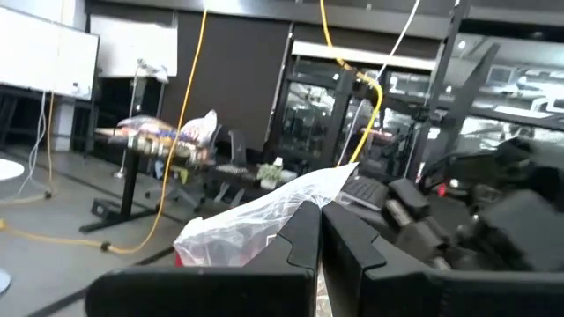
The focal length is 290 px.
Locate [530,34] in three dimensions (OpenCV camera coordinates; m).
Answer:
(2.249, -1.156, 2.577)

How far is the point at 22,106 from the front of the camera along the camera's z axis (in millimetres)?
3470

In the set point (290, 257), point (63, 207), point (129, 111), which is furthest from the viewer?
point (129, 111)

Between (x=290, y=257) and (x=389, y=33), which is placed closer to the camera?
(x=290, y=257)

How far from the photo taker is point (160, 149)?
2025 mm

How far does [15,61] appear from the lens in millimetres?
3216

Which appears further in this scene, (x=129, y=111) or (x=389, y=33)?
(x=129, y=111)

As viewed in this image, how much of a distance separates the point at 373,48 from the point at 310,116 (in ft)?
3.159

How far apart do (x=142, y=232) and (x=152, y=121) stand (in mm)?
1009

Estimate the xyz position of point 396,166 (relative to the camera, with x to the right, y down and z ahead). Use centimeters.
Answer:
(125.1, 6.3, 319.2)

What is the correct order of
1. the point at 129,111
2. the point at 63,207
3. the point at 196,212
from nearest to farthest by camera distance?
the point at 63,207 < the point at 196,212 < the point at 129,111

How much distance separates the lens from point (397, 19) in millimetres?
2813

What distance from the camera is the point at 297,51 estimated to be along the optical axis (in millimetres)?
3165

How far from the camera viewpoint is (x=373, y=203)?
0.847 metres

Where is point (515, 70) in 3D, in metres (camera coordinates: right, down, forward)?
(2.466, -0.968, 3.015)

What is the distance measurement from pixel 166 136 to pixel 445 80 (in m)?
2.639

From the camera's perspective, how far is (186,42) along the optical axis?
347.8cm

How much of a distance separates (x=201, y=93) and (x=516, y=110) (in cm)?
354.4

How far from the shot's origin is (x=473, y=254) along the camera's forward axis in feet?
0.701

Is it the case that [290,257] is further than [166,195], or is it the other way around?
[166,195]

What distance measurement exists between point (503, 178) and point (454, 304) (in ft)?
1.049

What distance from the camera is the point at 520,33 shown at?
259.4 centimetres

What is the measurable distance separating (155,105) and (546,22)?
4098mm
